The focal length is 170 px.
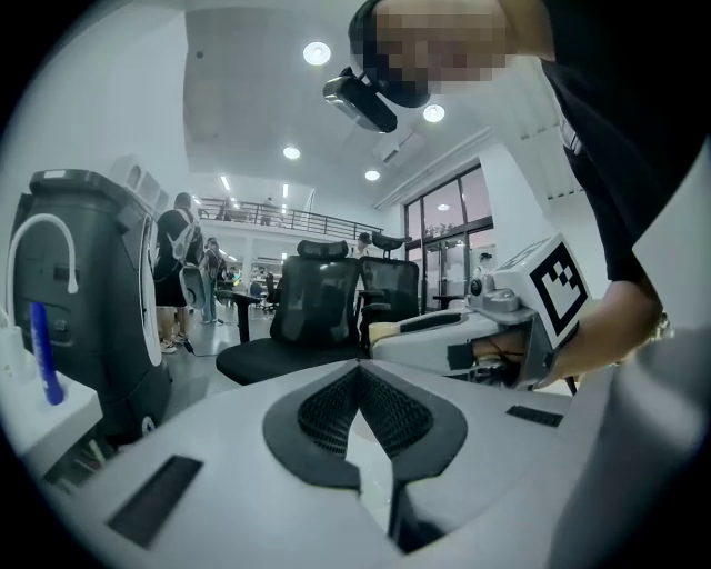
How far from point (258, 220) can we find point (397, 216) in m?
5.44

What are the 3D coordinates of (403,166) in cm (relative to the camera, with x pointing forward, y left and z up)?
(520.0, -172.2, 434.4)

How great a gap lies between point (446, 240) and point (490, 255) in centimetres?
244.5

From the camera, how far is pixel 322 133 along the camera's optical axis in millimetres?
3937

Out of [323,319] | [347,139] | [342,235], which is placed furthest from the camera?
[342,235]

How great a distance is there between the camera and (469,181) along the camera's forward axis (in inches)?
160.41

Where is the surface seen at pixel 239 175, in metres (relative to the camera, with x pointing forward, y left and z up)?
(4.979, 4.475, 4.269)

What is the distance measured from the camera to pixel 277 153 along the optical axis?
4.46 metres

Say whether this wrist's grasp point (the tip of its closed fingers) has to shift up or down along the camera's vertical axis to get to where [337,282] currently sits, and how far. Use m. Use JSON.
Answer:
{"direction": "up", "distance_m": 0.075}

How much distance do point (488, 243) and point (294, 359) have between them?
202.48 inches

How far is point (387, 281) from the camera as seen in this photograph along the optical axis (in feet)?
4.55

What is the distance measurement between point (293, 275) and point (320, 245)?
1.022 ft

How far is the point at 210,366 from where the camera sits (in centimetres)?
140.6

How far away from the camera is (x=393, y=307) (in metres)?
1.35

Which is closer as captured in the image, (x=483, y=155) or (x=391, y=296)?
(x=391, y=296)

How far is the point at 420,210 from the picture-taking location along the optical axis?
5966mm

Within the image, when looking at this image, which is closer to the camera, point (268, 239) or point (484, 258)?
point (484, 258)

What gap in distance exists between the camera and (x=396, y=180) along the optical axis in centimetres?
593.9

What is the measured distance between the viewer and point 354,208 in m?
6.93

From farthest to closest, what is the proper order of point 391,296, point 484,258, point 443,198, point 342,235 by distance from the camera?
point 342,235 → point 443,198 → point 484,258 → point 391,296

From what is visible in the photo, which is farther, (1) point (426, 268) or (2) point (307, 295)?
(1) point (426, 268)

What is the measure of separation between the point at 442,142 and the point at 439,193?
172.6cm

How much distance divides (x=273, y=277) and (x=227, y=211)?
2.87 m

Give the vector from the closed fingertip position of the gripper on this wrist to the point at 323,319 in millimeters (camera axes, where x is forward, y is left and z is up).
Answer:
(929, 212, -159)

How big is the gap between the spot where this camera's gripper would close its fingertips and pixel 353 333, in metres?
0.96

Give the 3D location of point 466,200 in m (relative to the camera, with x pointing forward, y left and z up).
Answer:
(4.271, -3.352, 2.616)

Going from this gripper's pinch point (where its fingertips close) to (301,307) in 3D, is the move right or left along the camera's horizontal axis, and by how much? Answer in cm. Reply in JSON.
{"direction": "left", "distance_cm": 35.4}
